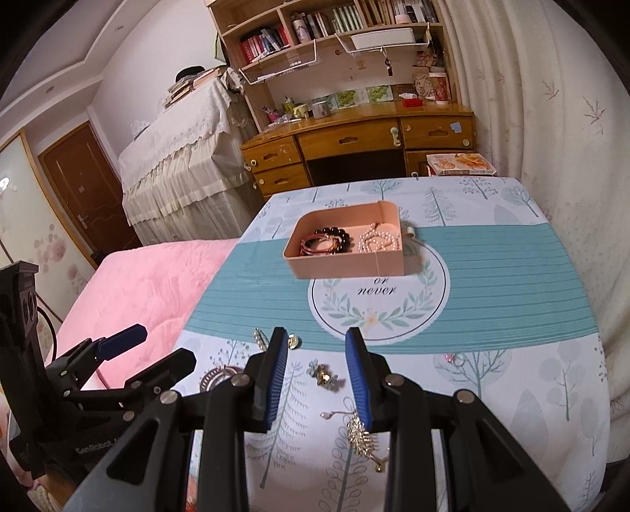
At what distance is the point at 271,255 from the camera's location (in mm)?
454

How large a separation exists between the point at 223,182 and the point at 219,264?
0.749 metres

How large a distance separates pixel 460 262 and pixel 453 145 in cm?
85.0

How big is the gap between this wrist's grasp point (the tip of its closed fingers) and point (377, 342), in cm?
16.3

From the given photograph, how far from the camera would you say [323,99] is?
1.282m

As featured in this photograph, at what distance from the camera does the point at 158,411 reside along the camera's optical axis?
0.185 feet

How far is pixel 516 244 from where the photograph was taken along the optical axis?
0.942ft

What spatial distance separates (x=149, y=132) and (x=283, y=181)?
128.4 centimetres

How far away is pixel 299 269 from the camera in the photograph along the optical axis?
0.367 metres

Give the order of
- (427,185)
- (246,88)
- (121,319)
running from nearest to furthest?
(427,185), (121,319), (246,88)

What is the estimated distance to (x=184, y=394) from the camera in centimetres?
28.4

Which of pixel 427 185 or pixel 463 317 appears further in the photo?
pixel 427 185

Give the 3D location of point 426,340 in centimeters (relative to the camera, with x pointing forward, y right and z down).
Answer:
(24.8, 12.7, 7.9)

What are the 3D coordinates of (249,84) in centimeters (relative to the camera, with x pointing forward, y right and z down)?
(107.6, -39.8, -111.0)

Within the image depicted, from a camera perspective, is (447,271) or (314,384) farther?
(447,271)

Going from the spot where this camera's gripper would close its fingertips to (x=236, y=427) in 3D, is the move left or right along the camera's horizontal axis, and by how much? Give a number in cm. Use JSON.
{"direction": "left", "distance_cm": 2.4}

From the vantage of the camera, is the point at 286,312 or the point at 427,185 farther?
the point at 427,185

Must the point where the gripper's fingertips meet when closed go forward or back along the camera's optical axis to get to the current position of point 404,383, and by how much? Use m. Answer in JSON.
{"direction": "back", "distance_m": 0.054}

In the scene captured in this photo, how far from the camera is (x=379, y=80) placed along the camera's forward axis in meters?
1.093

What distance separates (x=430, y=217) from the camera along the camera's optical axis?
39.3 cm

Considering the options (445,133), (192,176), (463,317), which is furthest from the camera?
(192,176)

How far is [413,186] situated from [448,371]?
1.339ft

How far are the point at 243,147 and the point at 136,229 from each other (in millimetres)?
1591

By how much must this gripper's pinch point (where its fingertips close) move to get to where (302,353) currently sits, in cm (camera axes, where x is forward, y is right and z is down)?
(15.9, -1.8, 6.6)

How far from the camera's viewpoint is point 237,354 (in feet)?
1.035

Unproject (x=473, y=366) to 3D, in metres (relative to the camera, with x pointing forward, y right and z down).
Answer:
(0.205, 0.171, 0.103)

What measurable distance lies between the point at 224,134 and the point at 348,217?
118.3cm
